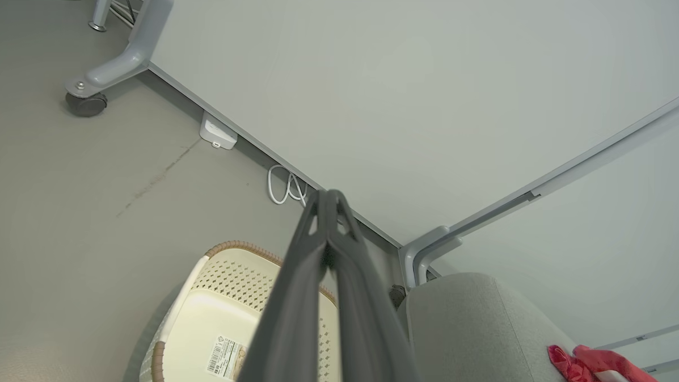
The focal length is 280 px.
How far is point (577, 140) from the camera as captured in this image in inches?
26.55

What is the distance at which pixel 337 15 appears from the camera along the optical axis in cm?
53.6

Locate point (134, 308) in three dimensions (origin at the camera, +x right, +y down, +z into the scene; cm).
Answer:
(-31.8, 18.3, 42.1)

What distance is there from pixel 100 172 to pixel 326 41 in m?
0.508

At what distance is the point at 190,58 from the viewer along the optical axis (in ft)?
1.990

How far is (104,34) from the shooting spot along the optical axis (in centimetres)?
66.6

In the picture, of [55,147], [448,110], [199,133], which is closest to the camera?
[55,147]

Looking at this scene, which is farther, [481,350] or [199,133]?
[199,133]

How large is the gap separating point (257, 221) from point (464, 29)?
2.045 ft

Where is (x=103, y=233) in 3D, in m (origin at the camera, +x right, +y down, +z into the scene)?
(-0.392, 0.071, 0.443)

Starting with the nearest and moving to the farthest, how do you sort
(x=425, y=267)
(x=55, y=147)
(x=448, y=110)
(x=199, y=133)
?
(x=55, y=147) → (x=448, y=110) → (x=199, y=133) → (x=425, y=267)

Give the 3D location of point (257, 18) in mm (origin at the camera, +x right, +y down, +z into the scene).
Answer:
(-168, -356, 547)

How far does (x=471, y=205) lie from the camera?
83.2 centimetres

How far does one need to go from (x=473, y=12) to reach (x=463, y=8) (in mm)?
22

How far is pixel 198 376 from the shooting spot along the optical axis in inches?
16.63

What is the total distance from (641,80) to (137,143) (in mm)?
1102

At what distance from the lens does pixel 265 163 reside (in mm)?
833

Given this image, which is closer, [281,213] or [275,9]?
[275,9]

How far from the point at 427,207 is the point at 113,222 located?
765 millimetres

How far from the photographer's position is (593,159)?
0.707m

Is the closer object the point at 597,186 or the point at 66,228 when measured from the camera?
the point at 66,228

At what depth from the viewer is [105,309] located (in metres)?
0.395

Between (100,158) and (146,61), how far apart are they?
260mm
